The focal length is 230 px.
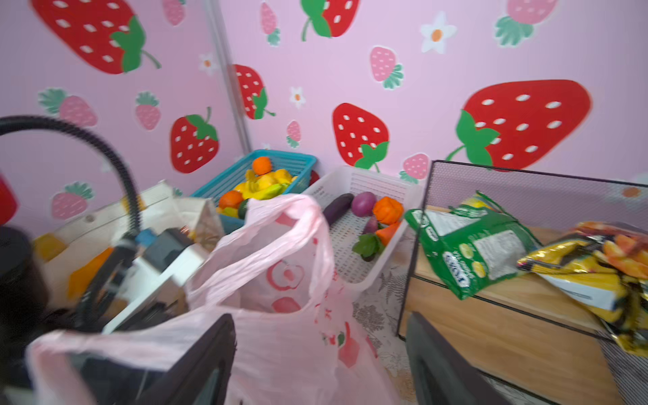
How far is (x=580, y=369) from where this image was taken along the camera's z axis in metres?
0.335

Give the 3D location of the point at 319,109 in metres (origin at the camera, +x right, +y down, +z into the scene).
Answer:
(-0.001, -0.243, 0.671)

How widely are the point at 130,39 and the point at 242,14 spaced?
29.9 cm

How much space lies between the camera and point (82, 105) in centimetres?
53.5

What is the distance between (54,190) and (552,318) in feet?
3.088

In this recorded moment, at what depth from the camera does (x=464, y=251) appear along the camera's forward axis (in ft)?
0.937

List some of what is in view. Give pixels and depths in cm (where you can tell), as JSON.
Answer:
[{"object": "wire basket", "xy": [508, 196]}, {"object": "white basket", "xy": [368, 176], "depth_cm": 65.6}]

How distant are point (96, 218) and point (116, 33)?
0.439 metres

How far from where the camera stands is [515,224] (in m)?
0.307

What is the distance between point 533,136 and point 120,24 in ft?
3.098

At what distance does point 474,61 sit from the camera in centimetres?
42.3

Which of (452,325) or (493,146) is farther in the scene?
(493,146)

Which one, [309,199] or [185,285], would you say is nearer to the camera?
[309,199]

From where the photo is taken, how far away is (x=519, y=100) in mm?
411

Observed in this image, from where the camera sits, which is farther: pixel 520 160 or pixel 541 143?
pixel 520 160

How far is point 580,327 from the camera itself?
0.807 feet

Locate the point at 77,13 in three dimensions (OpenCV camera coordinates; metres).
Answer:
(-0.532, -0.377, 0.495)

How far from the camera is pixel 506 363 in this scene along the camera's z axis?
349 millimetres
